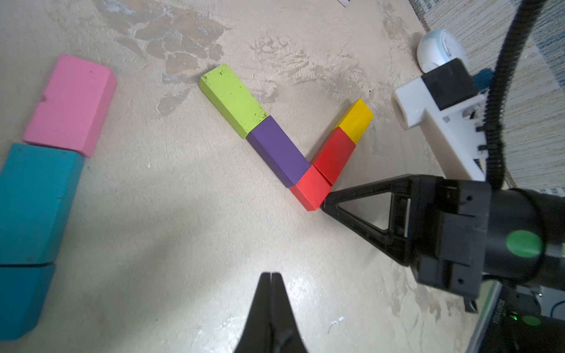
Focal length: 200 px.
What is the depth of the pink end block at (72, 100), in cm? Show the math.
True size ~ 6.3 cm
Edge pixels: (57, 147), (86, 61)
Size in pixels = sqrt((86 - 57)**2 + (147 - 61)**2) = 91 px
Depth = focal length * true size / size in pixels = 200 * 6.3 / 91 = 13.8 cm
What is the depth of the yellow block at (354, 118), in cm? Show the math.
True size ~ 3.4 cm
Edge pixels: (345, 112), (367, 127)
Size in pixels = sqrt((367 - 345)**2 + (127 - 112)**2) = 27 px
Depth = focal length * true size / size in pixels = 200 * 3.4 / 27 = 25.2 cm
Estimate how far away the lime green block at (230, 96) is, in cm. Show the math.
True size ~ 6.2 cm
Edge pixels: (209, 71), (255, 126)
Size in pixels = sqrt((255 - 209)**2 + (126 - 71)**2) = 72 px
Depth = focal length * true size / size in pixels = 200 * 6.2 / 72 = 17.2 cm
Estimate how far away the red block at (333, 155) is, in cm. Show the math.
True size ~ 3.3 cm
Edge pixels: (321, 146), (346, 164)
Size in pixels = sqrt((346 - 321)**2 + (164 - 146)**2) = 31 px
Depth = focal length * true size / size in pixels = 200 * 3.3 / 31 = 21.3 cm
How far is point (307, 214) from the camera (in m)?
0.197
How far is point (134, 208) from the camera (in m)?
0.138
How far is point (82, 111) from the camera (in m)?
0.134
